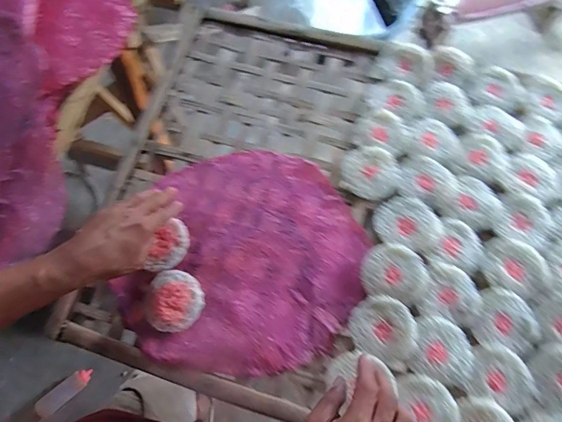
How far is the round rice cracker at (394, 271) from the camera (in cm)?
51.3
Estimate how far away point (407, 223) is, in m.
0.53
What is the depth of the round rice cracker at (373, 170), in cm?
56.8
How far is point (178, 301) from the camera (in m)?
0.52
